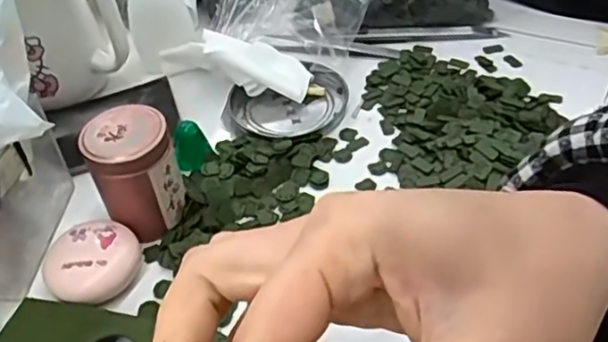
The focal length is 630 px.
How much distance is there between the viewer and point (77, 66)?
0.426 m

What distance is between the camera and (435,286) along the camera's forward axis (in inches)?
6.38

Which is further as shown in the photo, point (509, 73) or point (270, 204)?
point (509, 73)

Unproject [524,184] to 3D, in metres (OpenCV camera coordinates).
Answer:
(0.079, 0.005, 0.226)

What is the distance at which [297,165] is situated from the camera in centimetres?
37.8

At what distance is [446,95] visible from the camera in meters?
0.408

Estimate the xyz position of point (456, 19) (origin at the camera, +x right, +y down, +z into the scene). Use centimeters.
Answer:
(11.4, -11.4, 47.5)

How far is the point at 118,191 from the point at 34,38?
0.135 metres

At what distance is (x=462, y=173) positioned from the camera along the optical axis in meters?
0.359

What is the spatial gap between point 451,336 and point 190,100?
35.7 cm

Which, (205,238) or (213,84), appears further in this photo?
(213,84)

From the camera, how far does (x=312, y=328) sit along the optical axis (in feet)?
0.539

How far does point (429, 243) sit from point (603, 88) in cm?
31.5

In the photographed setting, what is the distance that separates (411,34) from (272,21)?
10.3 centimetres

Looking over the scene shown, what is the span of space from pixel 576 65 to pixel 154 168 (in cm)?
29.7

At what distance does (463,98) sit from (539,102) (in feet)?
0.162

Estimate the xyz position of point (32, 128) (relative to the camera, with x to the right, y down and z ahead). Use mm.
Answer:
(-129, -20, 301)

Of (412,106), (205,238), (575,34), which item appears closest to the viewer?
(205,238)

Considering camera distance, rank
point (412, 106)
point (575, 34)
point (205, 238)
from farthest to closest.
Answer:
point (575, 34) > point (412, 106) > point (205, 238)

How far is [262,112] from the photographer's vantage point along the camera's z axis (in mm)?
436

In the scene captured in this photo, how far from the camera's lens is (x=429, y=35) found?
1.544 ft

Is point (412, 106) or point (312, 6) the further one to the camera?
point (312, 6)

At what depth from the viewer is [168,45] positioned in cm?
45.7
